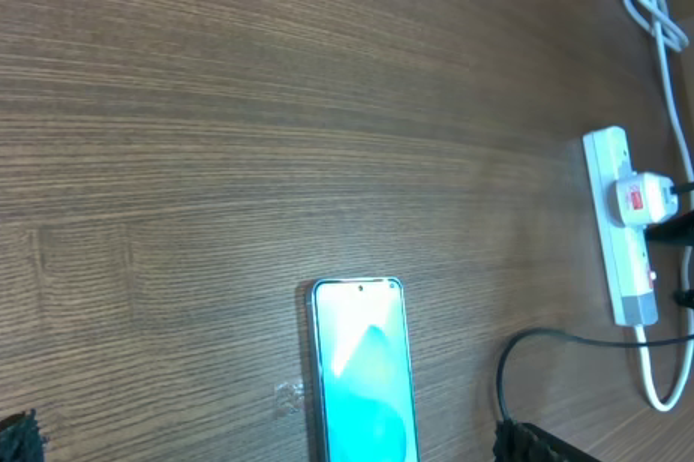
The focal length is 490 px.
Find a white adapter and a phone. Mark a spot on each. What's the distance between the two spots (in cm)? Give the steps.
White adapter: pixel (634, 200), depth ≈ 45.5 cm
Phone: pixel (358, 321), depth ≈ 27.7 cm
Offset in the image plane ≈ 30.7 cm
Depth offset = 45.5 - 27.7 = 17.8 cm
Straight-line distance = √(offset in the image plane² + depth offset²) = √(30.7² + 17.8²) = 35.5 cm
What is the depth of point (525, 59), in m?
0.451
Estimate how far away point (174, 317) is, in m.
0.224
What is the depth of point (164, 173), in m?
0.231
